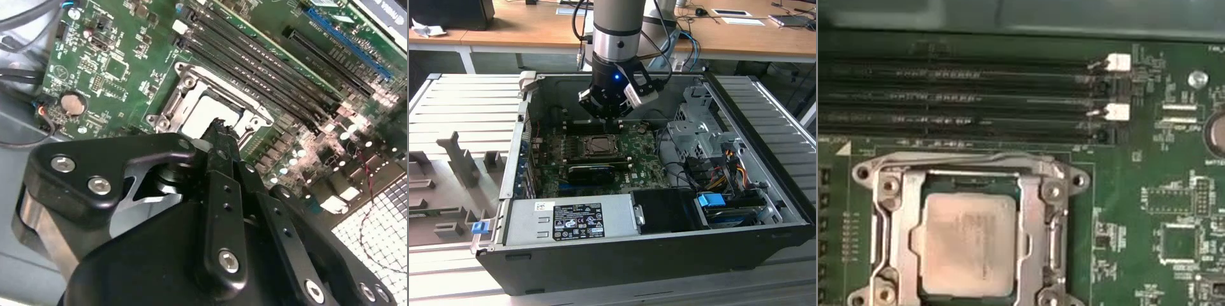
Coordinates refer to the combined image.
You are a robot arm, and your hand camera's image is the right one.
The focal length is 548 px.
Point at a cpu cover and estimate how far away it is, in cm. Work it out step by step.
Pixel: (1044, 242)
Edge pixels: (874, 238), (1065, 244)
Apparent size = √((1065 − 874)² + (244 − 238)²) = 191 px
Real size ≈ 8.1 cm
Distance from the camera = focal length × real size ÷ apparent size = 548 × 8.1 ÷ 191 = 23.2 cm
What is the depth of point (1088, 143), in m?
0.238
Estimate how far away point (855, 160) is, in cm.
23.9
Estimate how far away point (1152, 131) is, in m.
0.240
